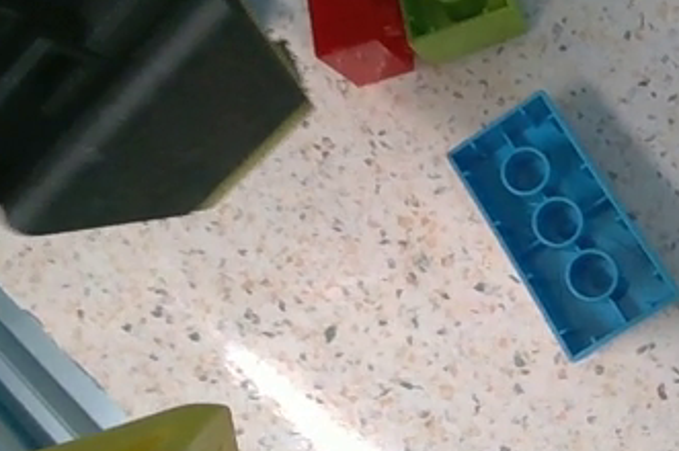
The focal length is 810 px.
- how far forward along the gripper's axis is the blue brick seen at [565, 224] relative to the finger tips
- The blue brick seen at [565, 224] is 11.1 cm ahead.
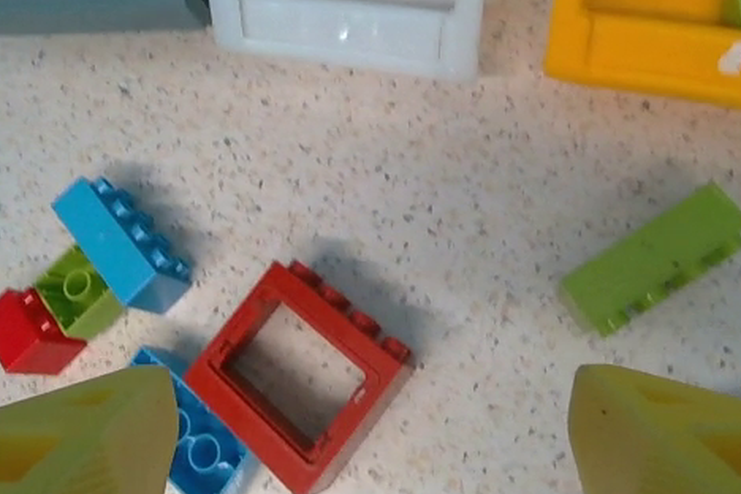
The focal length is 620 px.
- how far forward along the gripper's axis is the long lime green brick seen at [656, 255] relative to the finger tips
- The long lime green brick seen at [656, 255] is 10.7 cm ahead.
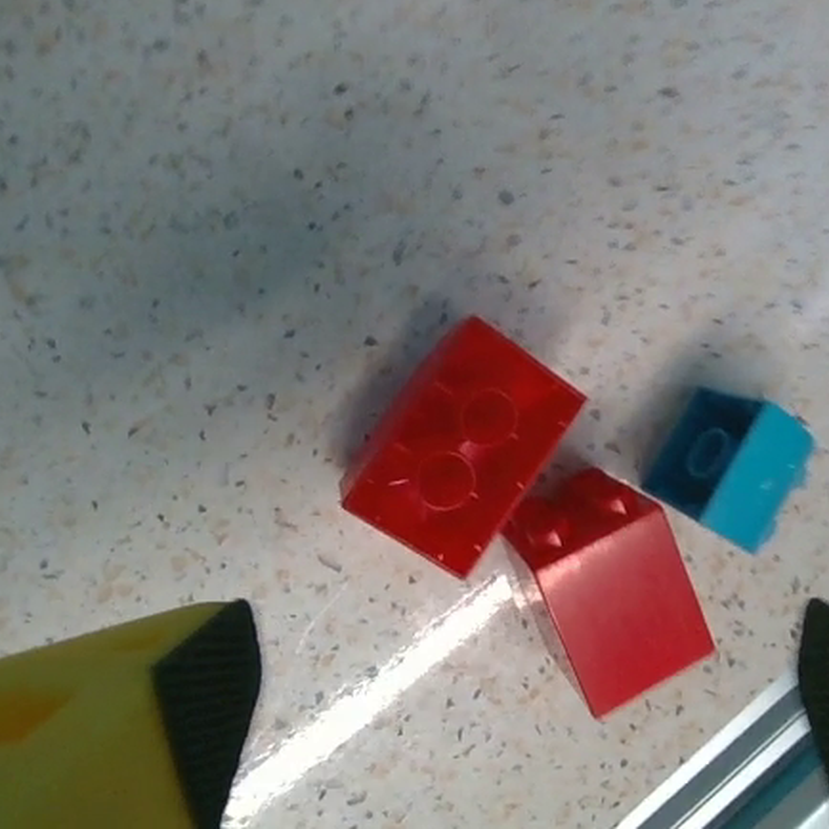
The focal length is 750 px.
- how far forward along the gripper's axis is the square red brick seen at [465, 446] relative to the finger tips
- The square red brick seen at [465, 446] is 6.5 cm ahead.
